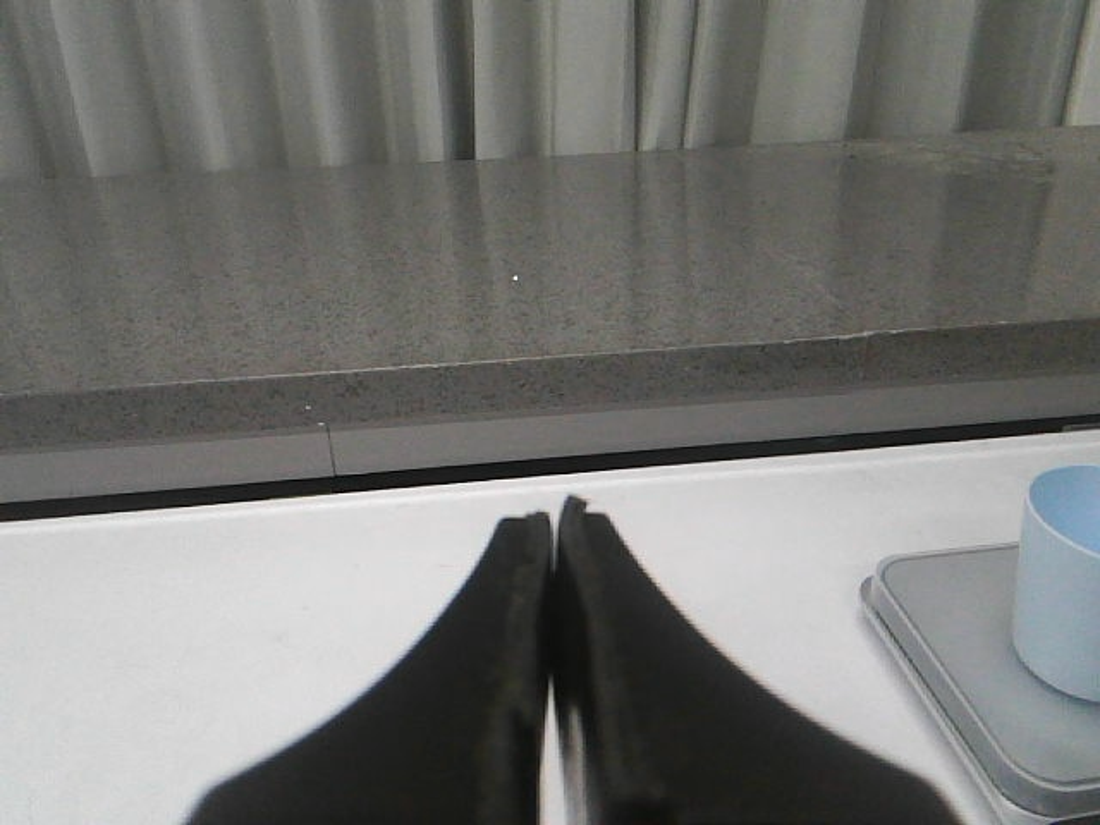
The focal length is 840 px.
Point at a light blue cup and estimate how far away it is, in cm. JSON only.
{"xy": [1056, 623], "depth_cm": 35.5}
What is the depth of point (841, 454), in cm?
61.1
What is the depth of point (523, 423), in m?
0.580
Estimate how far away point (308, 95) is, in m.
1.084
